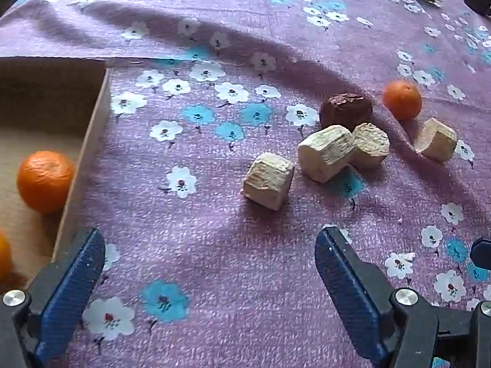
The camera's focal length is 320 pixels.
With zero at the image's left edge, would a horizontal ruler reading at the pale chunk at <268, 179> exceed one at the orange at <44, 177>?
Answer: yes
Starting above the orange at <44, 177>, does the gripper need to move right in the image to reach the pale chunk at <268, 179>?
Answer: yes
